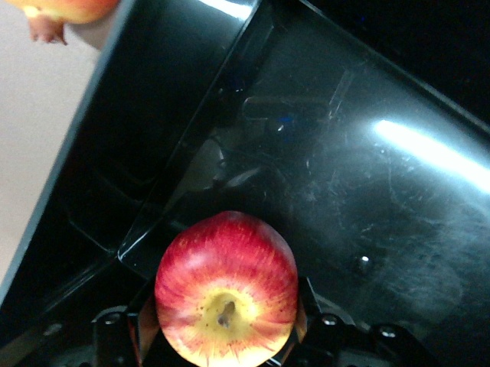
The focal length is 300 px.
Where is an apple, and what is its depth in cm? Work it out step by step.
Location: (227, 280)
Edge pixels: (155, 289), (297, 289)
Apparent size = 297 - 155 = 142 px
Real size ≈ 6.4 cm
Distance = focal length · real size / apparent size = 300 · 6.4 / 142 = 13.5 cm
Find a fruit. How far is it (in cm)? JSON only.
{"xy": [48, 15], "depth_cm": 15.2}
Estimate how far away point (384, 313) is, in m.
0.209
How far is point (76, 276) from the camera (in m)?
0.187
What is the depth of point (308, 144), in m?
0.187
